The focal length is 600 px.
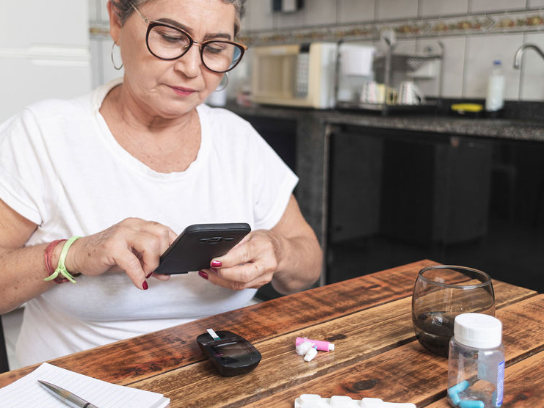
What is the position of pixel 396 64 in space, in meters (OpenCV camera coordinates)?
(0.57, -0.64, 2.76)

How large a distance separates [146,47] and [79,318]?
53 centimetres

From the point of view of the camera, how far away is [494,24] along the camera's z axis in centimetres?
260

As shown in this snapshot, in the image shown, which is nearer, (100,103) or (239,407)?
(239,407)

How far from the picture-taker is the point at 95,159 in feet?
3.83

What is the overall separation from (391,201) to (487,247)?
0.47 metres

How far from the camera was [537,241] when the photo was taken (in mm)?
2010

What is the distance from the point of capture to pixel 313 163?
280 cm

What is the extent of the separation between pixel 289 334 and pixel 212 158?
522 millimetres

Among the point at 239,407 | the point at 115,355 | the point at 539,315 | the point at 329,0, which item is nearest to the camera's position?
the point at 239,407

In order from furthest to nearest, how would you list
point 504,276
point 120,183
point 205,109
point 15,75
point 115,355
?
point 15,75 > point 504,276 > point 205,109 > point 120,183 > point 115,355

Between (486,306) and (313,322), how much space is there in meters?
0.26

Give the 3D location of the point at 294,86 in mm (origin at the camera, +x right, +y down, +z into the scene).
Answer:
(109, -586, 2986)

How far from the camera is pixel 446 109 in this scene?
2848 mm

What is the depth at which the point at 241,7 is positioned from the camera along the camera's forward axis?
123cm

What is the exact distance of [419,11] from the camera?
290cm

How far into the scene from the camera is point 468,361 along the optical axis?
2.24ft

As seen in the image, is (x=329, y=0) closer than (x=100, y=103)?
No

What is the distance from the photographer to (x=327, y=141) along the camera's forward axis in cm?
276

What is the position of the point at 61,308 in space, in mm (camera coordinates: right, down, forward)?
(-400, 198, 1140)

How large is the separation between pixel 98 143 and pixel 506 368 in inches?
32.6

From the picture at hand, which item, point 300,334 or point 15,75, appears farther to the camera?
point 15,75

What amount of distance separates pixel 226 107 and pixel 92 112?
220 cm
